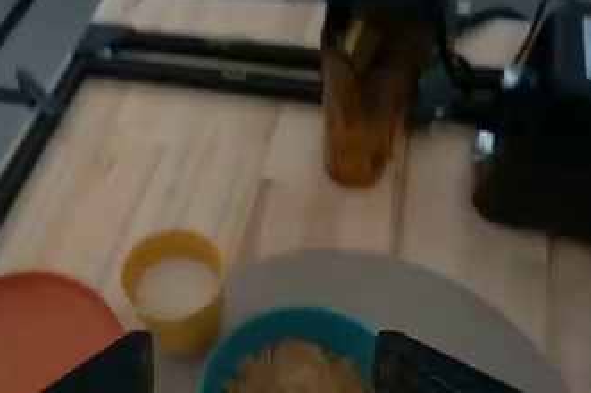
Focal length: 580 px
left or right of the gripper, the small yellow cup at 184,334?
left
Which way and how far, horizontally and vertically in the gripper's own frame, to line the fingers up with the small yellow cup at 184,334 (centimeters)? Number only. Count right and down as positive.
(-3.9, 14.6)
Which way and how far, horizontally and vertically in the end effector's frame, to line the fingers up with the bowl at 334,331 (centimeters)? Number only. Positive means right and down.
(7.5, 14.6)
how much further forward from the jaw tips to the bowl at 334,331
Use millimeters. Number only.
303
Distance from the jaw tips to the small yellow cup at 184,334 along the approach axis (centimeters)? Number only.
29.7
